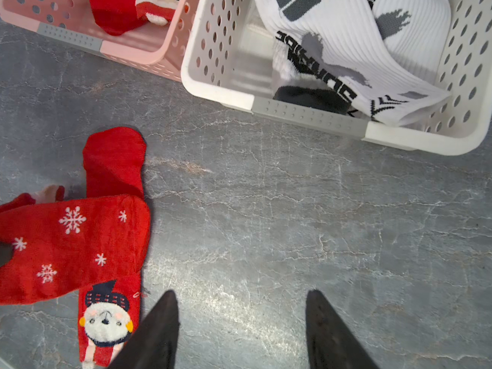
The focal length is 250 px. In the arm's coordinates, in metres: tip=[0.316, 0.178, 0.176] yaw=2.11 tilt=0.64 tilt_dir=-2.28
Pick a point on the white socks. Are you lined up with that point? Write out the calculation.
White socks: pixel (346, 20)
Going straight down, the gripper lands at: (278, 240)
Error right in the image ≈ 0.060 m
Error up in the image ≈ 0.169 m
Image right, in the arm's axes = (cos(yaw), sin(yaw)) = (cos(2.11), sin(2.11)) = (-0.513, 0.858)
Image up, in the arm's axes = (-sin(yaw), cos(yaw)) = (-0.858, -0.513)
Move = error right × image right + error up × image up = 0.060 × (-0.513, 0.858) + 0.169 × (-0.858, -0.513) = (-0.176, -0.035) m
Target = tip + move = (0.316, 0.178) + (-0.176, -0.035) = (0.140, 0.143) m
Distance to move = √((-0.176)² + (-0.035)²) = 0.179 m
Lined up (within 0.02 m)? 0.179 ≥ 0.02, so no
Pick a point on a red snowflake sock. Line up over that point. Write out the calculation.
Red snowflake sock: pixel (63, 248)
Going straight down, the gripper lands at: (278, 240)
Error right in the image ≈ -0.190 m
Error up in the image ≈ -0.006 m
Image right, in the arm's axes = (cos(yaw), sin(yaw)) = (cos(2.11), sin(2.11)) = (-0.513, 0.858)
Image up, in the arm's axes = (-sin(yaw), cos(yaw)) = (-0.858, -0.513)
Move = error right × image right + error up × image up = -0.190 × (-0.513, 0.858) + (-0.006) × (-0.858, -0.513) = (0.103, -0.160) m
Target = tip + move = (0.316, 0.178) + (0.103, -0.160) = (0.419, 0.018) m
Distance to move = √(0.103² + (-0.160)²) = 0.190 m
Already lined up (within 0.02 m)? 0.190 ≥ 0.02, so no
